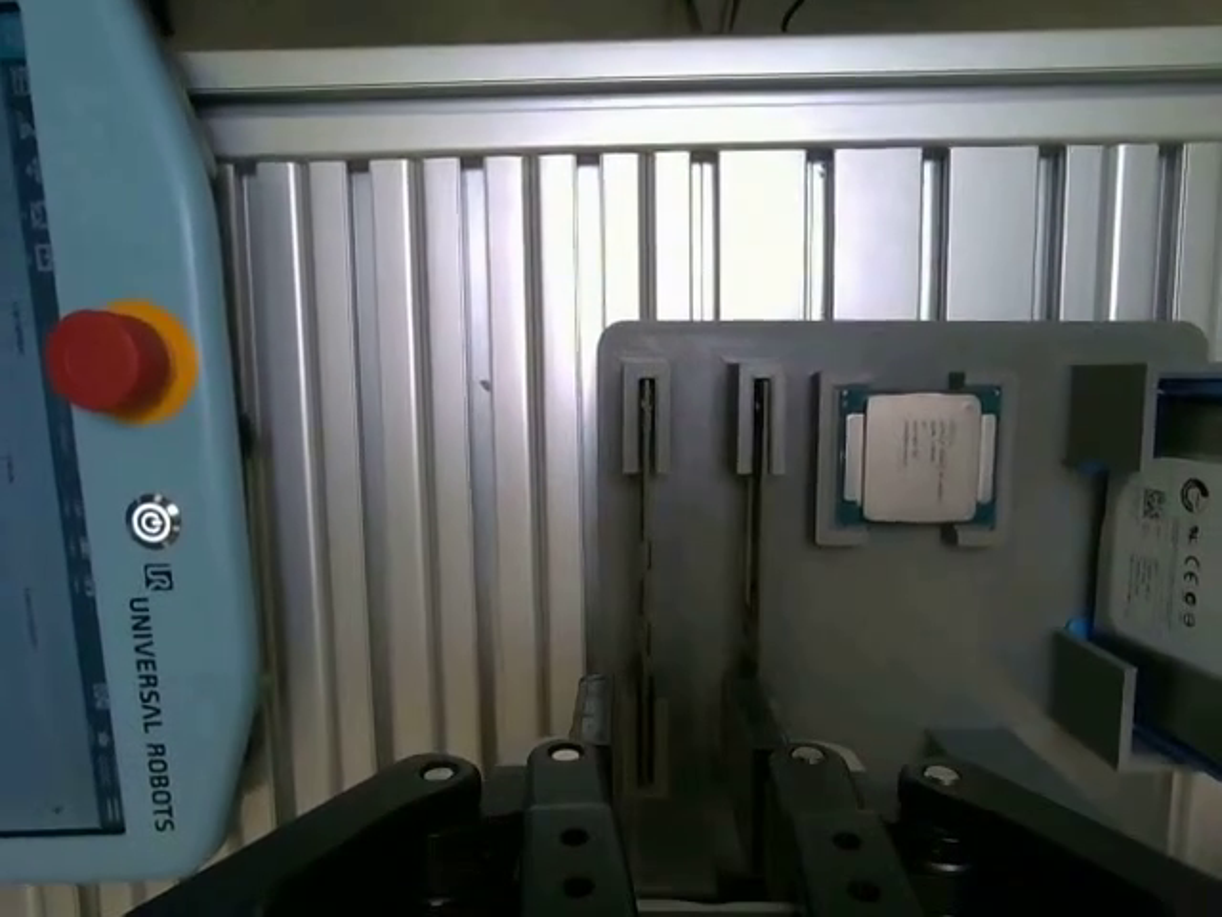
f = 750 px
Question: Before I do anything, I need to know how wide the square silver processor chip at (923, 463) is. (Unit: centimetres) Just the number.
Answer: 4

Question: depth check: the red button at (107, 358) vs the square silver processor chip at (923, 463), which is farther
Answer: square silver processor chip

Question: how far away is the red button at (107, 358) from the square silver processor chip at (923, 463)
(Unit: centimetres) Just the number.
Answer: 25

